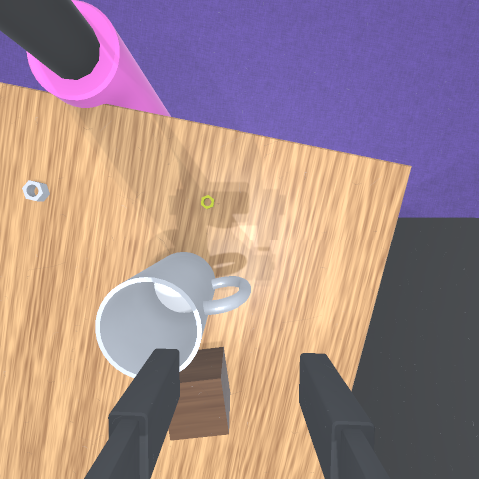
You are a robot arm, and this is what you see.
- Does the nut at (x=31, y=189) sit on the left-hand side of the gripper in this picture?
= Yes
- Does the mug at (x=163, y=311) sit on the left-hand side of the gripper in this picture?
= Yes
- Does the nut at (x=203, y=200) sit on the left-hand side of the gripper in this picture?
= Yes
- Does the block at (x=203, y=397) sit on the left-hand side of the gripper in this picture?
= Yes
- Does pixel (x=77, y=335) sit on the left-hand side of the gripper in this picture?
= Yes
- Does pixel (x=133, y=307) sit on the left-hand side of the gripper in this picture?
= Yes
